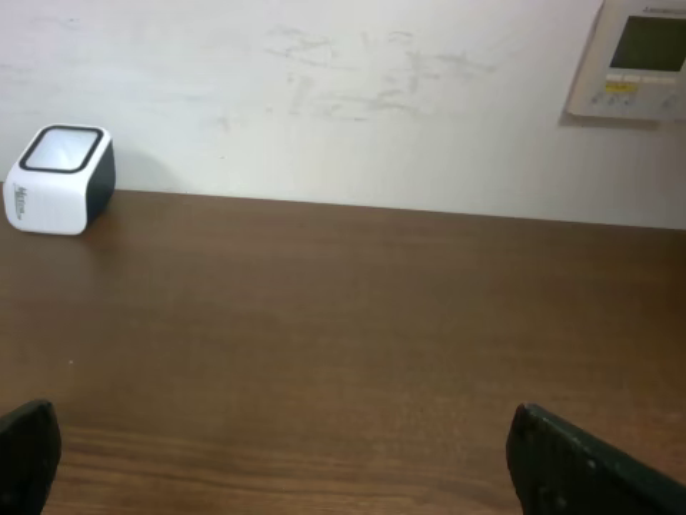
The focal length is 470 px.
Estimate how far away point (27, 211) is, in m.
0.496
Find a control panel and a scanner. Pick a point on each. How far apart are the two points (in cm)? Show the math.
Control panel: pixel (656, 57), depth ~ 53.3 cm
Scanner: pixel (57, 180), depth ~ 48.9 cm
Difference in the image plane ~ 68.8 cm
Depth difference = 53.3 - 48.9 = 4.4 cm
Straight-line distance = sqrt(difference in the image plane**2 + depth difference**2) = sqrt(68.8**2 + 4.4**2) = 68.9 cm
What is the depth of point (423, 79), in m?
0.556
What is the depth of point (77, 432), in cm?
29.0
